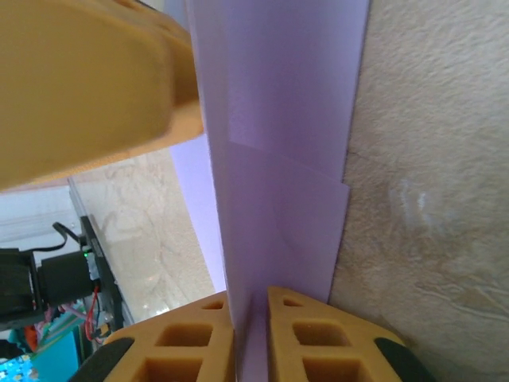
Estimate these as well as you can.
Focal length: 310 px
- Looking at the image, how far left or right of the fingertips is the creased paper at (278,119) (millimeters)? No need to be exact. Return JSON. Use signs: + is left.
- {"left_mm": -6}
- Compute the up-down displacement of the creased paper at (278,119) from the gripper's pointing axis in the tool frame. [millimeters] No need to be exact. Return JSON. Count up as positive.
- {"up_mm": 52}
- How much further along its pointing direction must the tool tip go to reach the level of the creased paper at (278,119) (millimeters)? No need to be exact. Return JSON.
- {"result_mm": 11}
